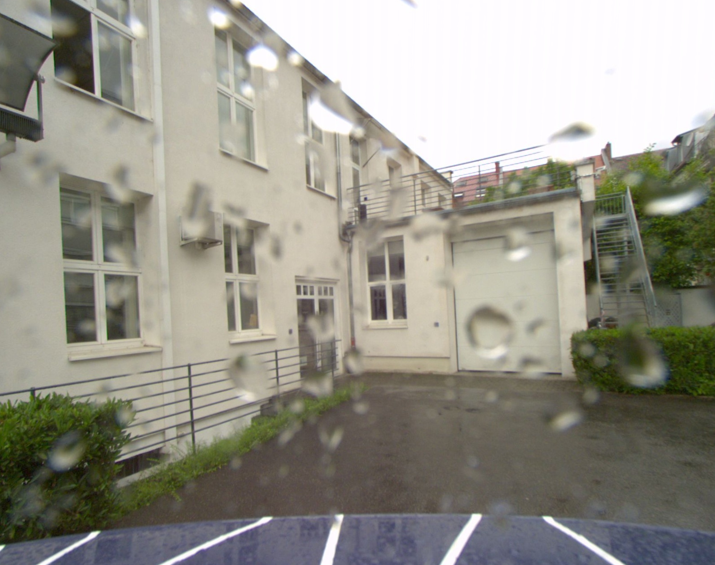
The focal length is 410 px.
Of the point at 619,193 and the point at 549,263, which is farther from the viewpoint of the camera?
the point at 619,193

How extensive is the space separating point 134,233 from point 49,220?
1.46 meters

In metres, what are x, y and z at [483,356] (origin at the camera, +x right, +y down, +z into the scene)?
(3.16, 1.89, 10.33)

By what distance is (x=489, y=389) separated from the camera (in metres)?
8.32

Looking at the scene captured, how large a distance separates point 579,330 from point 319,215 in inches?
256

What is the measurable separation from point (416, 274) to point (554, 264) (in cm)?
314

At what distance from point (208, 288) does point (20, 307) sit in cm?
284

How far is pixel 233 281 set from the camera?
8.19 m

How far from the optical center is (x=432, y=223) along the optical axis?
1031cm

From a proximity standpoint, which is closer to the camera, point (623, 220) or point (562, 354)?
point (562, 354)

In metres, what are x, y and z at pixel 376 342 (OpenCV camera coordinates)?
(0.51, 1.64, 10.98)

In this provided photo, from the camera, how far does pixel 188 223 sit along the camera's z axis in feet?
21.0

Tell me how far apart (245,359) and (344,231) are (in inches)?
205

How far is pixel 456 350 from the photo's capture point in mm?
10568

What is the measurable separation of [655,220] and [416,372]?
538 inches

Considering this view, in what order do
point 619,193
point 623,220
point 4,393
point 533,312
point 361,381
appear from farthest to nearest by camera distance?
1. point 619,193
2. point 623,220
3. point 361,381
4. point 533,312
5. point 4,393

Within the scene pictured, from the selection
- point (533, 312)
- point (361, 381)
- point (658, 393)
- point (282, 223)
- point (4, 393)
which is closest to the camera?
point (4, 393)

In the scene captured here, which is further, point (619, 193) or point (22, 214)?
point (619, 193)

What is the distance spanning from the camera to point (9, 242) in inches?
182

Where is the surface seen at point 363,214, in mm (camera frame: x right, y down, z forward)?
(150, -1879, 11554)

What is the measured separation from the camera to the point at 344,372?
11.2 meters

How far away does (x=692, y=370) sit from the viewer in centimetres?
627

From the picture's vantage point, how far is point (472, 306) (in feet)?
34.5
